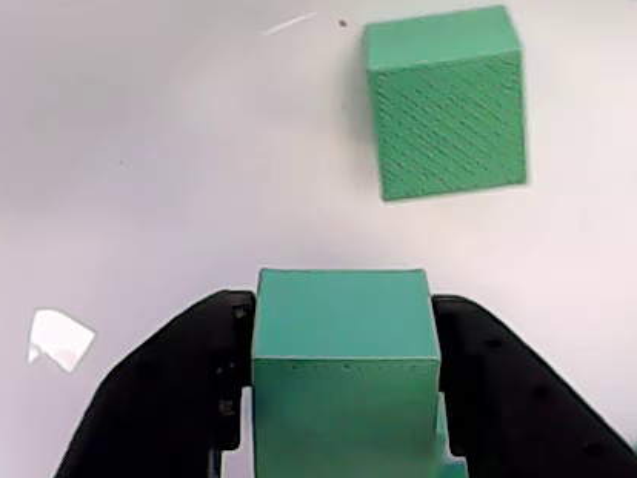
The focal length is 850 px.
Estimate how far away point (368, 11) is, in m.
0.120
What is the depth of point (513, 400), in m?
0.086
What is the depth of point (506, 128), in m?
0.110
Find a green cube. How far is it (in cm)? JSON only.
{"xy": [445, 73], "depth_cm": 10.7}
